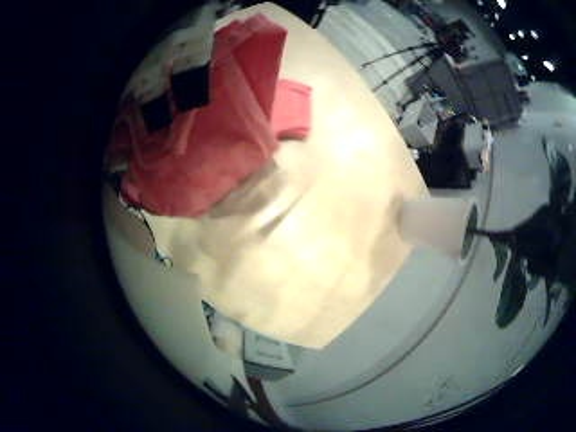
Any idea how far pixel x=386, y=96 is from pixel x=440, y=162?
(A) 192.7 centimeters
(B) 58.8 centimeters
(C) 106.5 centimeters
(C) 106.5 centimeters
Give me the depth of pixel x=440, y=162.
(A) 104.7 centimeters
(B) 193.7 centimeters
(A) 104.7 centimeters
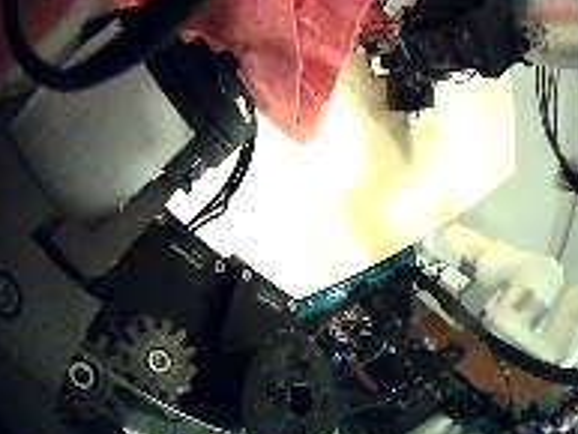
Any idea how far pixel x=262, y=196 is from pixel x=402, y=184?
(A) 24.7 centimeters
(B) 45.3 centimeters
(A) 24.7 centimeters
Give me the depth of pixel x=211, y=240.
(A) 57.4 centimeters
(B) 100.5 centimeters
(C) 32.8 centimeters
(C) 32.8 centimeters
